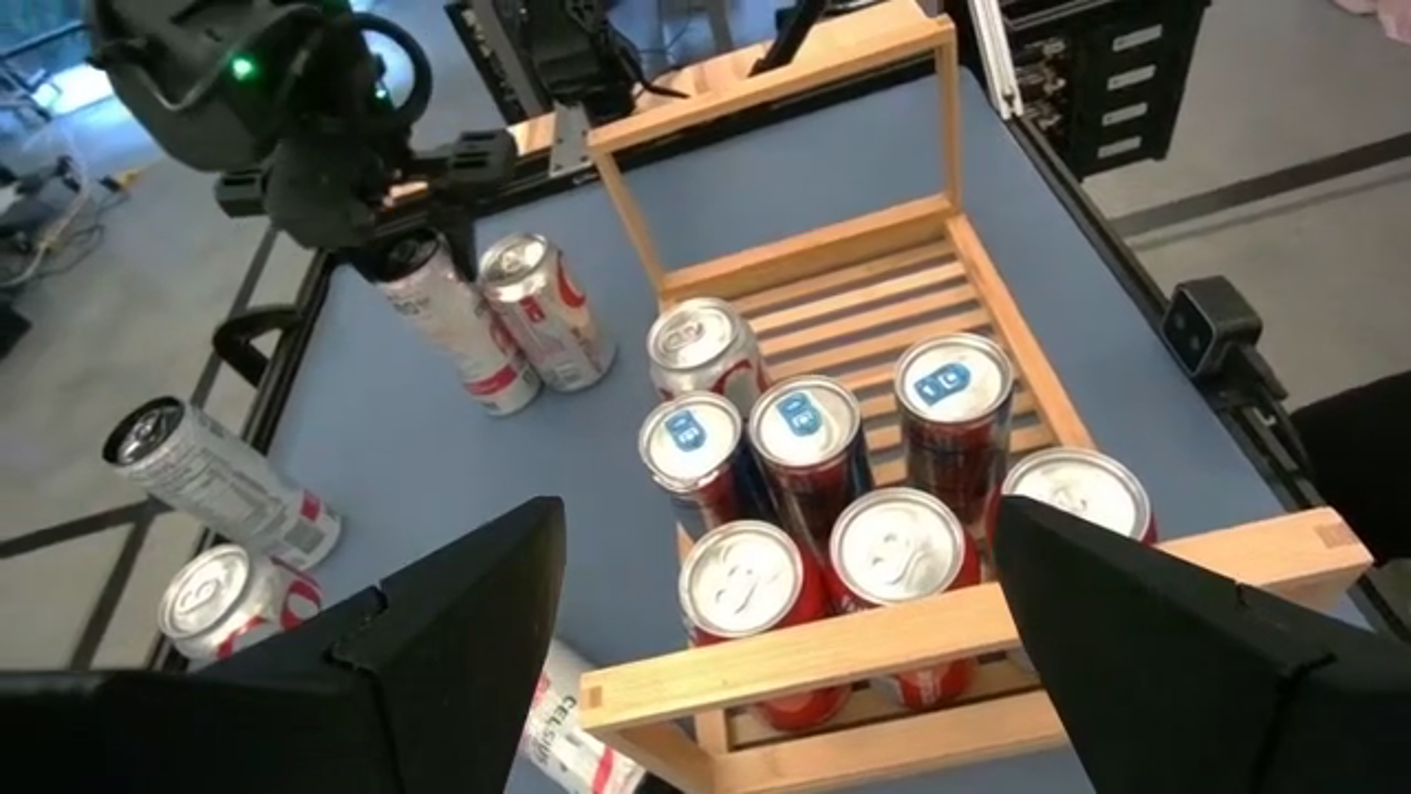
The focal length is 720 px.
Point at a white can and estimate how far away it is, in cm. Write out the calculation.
Location: (433, 296)
Opposite edges: (395, 245), (530, 403)
Apparent size = sqrt((530 - 395)^2 + (403 - 245)^2) = 208 px
Real size ≈ 16.1 cm
Depth = focal length * real size / apparent size = 720 * 16.1 / 208 = 55.7 cm
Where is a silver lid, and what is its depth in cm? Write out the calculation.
Location: (898, 532)
Opposite edges: (830, 545), (964, 545)
Apparent size = 964 - 830 = 134 px
Real size ≈ 5.4 cm
Depth = focal length * real size / apparent size = 720 * 5.4 / 134 = 29.0 cm
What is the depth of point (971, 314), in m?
0.53
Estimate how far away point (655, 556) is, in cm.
47.4
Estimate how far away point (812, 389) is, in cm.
34.4
